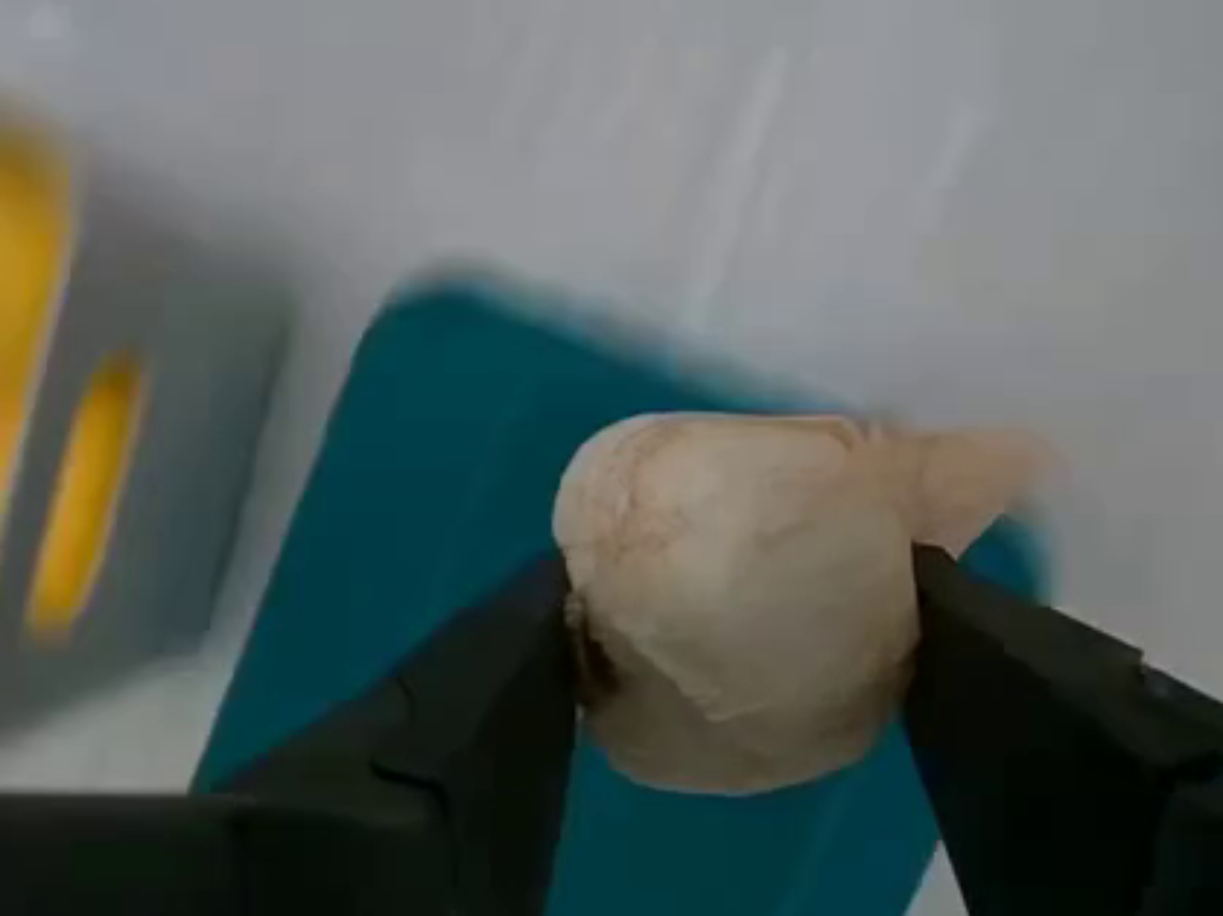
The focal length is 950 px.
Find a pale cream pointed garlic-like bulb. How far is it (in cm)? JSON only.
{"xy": [737, 520], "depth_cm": 9.2}
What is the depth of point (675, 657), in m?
0.093
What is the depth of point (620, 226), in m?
0.235
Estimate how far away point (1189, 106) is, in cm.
21.0
